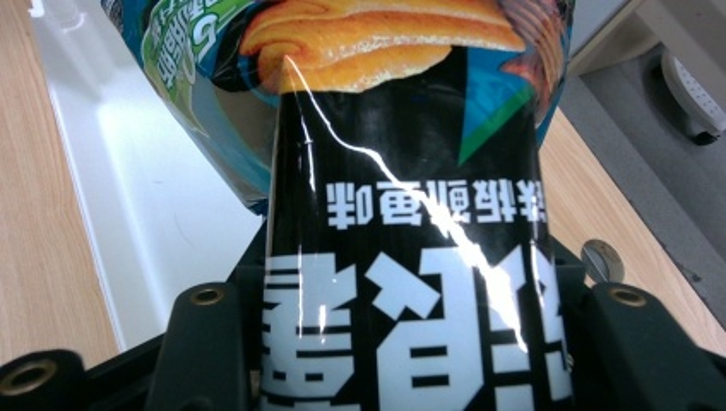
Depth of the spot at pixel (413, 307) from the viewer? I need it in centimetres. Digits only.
6.2
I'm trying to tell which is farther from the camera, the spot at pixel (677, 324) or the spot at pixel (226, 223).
spot at pixel (226, 223)
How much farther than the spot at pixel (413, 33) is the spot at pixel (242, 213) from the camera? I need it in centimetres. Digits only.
22.1
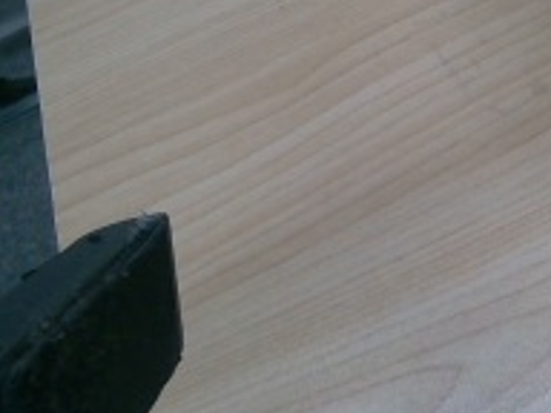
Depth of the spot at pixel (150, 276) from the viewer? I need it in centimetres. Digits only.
9.3
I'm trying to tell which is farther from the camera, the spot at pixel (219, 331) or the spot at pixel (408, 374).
spot at pixel (219, 331)
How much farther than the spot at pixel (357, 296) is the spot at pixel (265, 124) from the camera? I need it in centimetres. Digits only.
4.9
